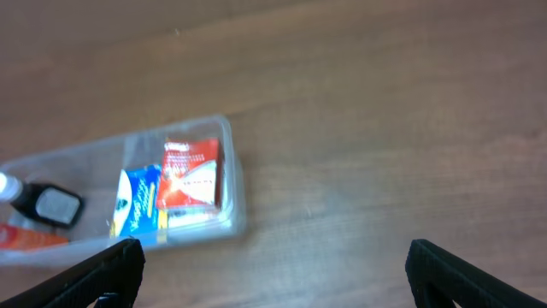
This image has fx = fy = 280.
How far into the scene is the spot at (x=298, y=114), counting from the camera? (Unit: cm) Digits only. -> 44.0
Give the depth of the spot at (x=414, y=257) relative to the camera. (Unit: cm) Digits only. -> 8.9
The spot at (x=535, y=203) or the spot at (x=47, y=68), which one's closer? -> spot at (x=535, y=203)
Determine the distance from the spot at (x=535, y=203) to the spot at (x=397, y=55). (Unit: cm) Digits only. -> 28.1
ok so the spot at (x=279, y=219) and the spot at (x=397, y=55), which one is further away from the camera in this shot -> spot at (x=397, y=55)
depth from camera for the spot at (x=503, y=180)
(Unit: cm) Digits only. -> 33.6
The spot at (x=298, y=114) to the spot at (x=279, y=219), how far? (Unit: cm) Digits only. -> 17.0
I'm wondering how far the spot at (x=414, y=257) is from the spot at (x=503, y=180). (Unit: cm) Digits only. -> 34.4
